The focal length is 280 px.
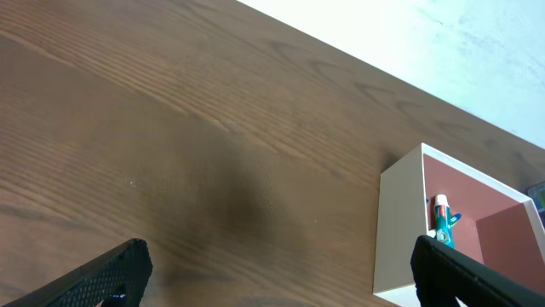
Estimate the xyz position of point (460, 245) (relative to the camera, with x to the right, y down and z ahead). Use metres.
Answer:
(0.286, 0.140, 0.422)

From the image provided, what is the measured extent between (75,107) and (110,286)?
34.3 cm

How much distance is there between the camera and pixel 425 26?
0.55 meters

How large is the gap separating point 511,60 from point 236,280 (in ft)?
2.18

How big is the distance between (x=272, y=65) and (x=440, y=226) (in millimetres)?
383

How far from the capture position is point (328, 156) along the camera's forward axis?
1.423 feet

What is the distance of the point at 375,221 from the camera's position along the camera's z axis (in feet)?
1.29

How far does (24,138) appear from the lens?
29.7 centimetres

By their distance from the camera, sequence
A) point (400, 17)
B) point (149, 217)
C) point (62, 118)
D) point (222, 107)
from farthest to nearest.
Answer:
point (400, 17)
point (222, 107)
point (62, 118)
point (149, 217)

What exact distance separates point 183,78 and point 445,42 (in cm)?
51.9

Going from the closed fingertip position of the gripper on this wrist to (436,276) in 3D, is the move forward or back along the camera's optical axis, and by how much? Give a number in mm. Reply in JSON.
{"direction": "back", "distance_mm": 27}

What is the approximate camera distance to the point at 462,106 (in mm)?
657

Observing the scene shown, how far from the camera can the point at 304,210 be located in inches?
14.42

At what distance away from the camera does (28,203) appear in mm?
266

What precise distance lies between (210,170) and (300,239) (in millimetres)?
140

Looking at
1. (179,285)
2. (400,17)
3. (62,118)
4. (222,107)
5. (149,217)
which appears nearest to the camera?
(179,285)

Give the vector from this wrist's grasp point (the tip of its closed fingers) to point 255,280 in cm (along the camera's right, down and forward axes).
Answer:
(-2.0, 10.2, 20.2)

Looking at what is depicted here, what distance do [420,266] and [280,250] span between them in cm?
26.4

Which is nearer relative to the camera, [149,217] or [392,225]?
[149,217]

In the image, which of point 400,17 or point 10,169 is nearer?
point 10,169

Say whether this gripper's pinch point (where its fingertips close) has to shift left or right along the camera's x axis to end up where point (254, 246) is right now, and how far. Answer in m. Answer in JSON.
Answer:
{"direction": "left", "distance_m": 0.022}

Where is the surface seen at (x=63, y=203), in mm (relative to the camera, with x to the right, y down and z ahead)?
(-213, 50, 276)

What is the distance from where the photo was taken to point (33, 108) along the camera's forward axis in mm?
318

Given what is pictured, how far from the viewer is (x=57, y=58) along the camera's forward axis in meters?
0.37

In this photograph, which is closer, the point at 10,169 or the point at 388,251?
the point at 10,169

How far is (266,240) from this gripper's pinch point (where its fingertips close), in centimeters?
24.1

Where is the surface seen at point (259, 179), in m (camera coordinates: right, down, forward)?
(-0.020, 0.034, 0.369)
